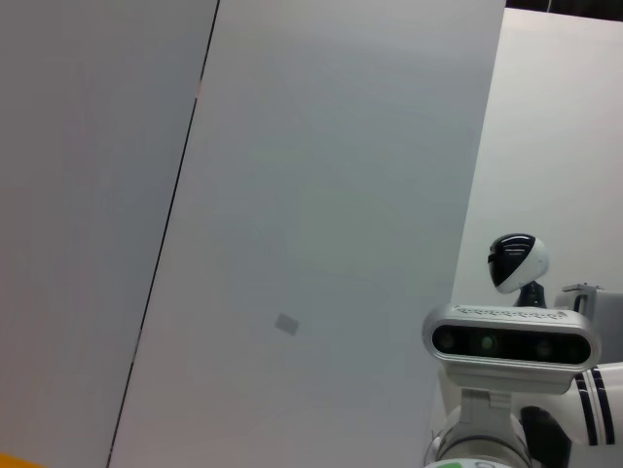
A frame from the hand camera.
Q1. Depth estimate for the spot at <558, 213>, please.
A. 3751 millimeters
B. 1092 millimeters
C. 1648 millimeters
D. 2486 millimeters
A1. D.

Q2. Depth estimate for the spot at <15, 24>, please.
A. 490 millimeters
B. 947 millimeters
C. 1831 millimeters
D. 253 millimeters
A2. A.

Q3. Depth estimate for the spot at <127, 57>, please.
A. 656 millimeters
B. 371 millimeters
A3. A.

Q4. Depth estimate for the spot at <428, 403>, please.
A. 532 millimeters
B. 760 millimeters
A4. B.

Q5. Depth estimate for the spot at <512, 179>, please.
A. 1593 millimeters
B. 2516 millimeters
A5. B.

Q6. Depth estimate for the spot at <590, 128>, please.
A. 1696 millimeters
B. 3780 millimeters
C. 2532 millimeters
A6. C.

